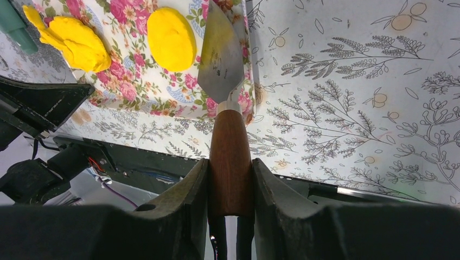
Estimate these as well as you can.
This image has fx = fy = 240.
### Suppose the tray @ (136, 86) gets nudged to the right in the picture; would it end up more centred? Format: JSON
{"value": "yes"}

### If depth keying removed only the more distant of the brown wooden handle @ (230, 193) and the round yellow dumpling wrapper @ (170, 32), would the round yellow dumpling wrapper @ (170, 32) stay in the picture? Format: JSON
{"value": "no"}

### Towing the brown wooden handle @ (230, 193) and the round yellow dumpling wrapper @ (170, 32) away from the lens together, is the round yellow dumpling wrapper @ (170, 32) the trailing one? Format: JSON
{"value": "no"}

### Suppose you tipped the photo onto its side so its top edge faced right. Which of the brown wooden handle @ (230, 193) or the metal scraper @ (221, 74) would sit nearer the left edge? Format: JSON
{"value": "the brown wooden handle"}

